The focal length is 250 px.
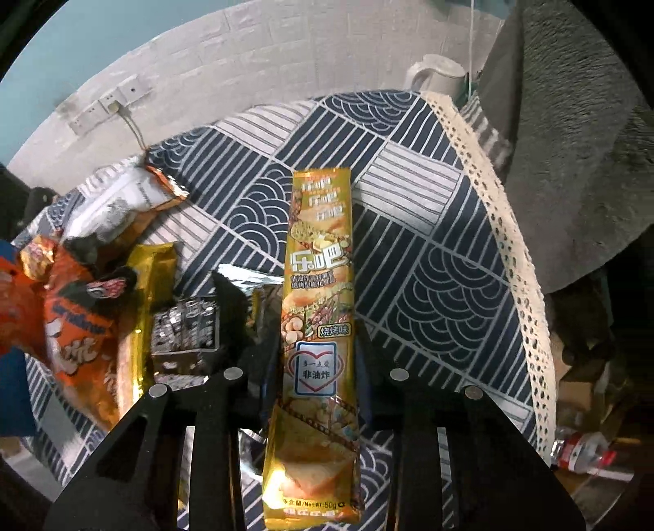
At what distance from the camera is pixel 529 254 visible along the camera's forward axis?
0.150 metres

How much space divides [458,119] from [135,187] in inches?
11.80

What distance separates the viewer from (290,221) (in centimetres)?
13.7

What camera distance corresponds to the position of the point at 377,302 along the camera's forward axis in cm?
16.7

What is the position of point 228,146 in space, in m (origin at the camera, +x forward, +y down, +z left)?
(0.206, -0.110, 0.082)

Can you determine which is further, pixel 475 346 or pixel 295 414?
pixel 475 346

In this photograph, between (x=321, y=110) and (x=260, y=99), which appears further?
(x=260, y=99)

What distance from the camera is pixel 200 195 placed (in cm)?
20.1

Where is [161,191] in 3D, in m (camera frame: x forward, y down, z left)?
(0.177, -0.062, 0.131)

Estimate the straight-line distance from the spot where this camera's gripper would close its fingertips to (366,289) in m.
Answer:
0.057

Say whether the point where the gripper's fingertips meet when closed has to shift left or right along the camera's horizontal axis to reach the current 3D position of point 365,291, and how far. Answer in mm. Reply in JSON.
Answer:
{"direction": "right", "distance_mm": 33}

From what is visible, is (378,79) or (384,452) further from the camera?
(378,79)

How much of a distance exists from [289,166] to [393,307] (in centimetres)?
14.1

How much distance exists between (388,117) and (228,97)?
0.626 meters

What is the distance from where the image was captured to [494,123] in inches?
7.04

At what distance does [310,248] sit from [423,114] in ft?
0.609

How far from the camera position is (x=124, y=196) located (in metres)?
0.159

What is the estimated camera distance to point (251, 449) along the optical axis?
128 millimetres

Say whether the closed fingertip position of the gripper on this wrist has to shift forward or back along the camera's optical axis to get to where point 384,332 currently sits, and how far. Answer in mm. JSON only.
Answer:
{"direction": "forward", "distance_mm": 31}

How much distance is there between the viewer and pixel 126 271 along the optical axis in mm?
133

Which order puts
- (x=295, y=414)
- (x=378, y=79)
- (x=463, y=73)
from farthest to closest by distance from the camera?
(x=378, y=79), (x=463, y=73), (x=295, y=414)

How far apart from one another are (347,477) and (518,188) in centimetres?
22.2

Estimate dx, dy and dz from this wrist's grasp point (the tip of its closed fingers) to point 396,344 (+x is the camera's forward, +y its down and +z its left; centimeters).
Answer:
(2.7, 1.7, -5.2)

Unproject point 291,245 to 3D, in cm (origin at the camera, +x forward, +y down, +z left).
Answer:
(13.1, -1.0, 1.3)

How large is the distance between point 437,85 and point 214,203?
2.029ft

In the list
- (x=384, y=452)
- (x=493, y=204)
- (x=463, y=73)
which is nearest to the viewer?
(x=384, y=452)

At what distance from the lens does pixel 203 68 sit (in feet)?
1.556
